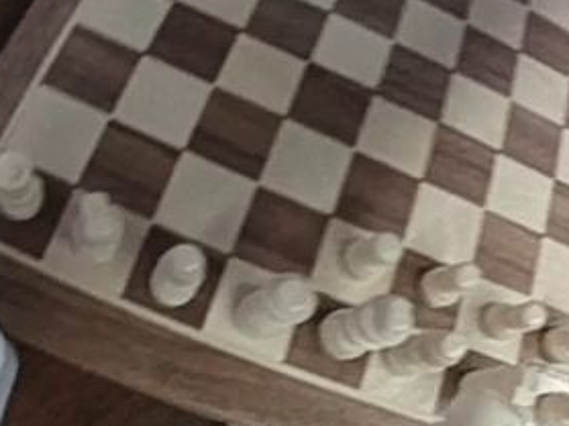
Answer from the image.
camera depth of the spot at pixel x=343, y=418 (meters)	0.241
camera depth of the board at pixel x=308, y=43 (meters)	0.281
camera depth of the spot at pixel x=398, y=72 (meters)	0.289
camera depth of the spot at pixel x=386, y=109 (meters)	0.282
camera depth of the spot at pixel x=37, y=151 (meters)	0.240
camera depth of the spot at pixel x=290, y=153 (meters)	0.265
